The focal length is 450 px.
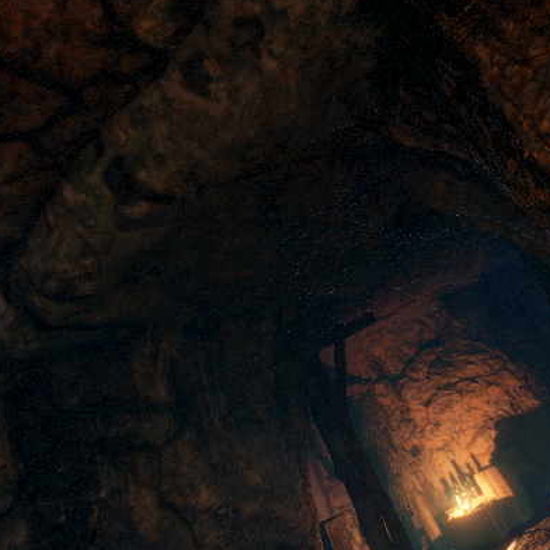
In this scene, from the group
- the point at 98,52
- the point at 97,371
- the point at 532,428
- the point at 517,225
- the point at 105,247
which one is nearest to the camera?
the point at 98,52

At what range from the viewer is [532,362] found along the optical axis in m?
10.3

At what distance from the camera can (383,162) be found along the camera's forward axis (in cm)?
482

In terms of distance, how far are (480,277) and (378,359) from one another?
3.27 m

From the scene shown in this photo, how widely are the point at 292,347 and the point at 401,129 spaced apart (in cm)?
487

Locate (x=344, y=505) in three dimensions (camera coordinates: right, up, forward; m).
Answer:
(1.86, -6.05, 12.99)

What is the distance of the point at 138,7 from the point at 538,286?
34.8 ft

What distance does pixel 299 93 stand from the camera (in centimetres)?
340

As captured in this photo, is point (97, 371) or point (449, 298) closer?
point (97, 371)

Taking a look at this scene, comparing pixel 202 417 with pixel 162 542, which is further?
pixel 202 417

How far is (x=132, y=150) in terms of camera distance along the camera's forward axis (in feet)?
12.8

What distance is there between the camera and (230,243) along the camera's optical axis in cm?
499

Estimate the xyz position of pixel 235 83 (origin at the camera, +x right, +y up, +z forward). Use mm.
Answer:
(-317, 1521, 3367)

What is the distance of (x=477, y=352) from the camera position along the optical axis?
11.0 metres

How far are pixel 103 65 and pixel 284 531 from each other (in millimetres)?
6120

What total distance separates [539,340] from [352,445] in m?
5.64

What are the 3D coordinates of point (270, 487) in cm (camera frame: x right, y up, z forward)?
(-7, -289, 671)

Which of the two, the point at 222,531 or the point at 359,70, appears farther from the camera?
the point at 222,531

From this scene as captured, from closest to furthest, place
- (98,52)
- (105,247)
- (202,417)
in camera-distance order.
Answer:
(98,52), (105,247), (202,417)

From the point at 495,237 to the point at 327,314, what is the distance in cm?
380

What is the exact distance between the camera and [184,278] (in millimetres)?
5299

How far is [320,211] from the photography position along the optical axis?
17.3 feet

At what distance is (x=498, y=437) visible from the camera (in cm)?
1094
